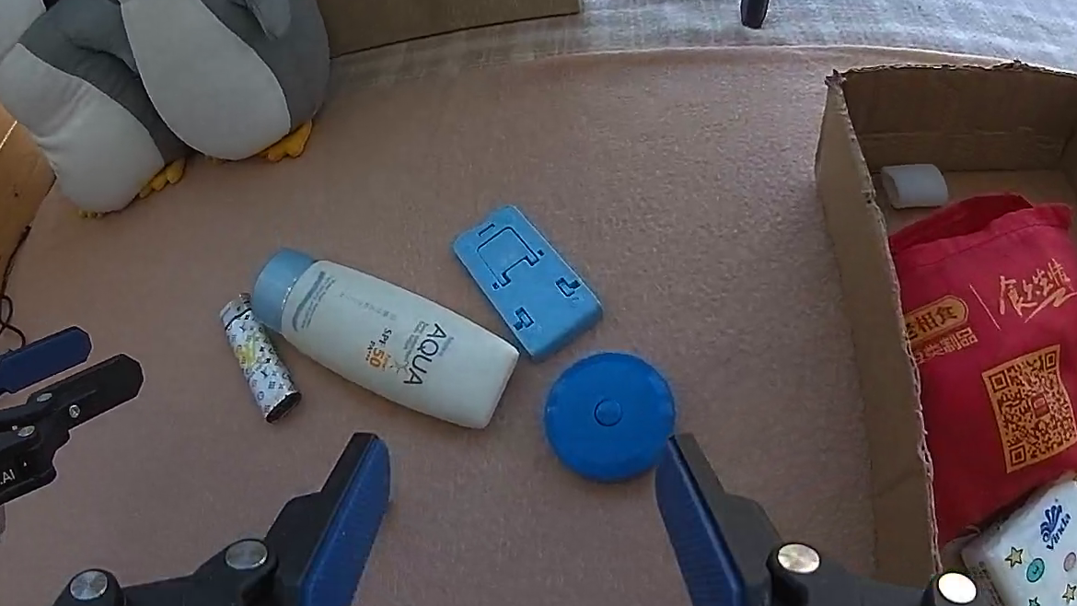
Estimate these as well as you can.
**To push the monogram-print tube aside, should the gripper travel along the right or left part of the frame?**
left

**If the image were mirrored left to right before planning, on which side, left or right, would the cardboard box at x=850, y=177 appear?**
left

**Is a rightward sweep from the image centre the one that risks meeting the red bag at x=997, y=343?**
yes

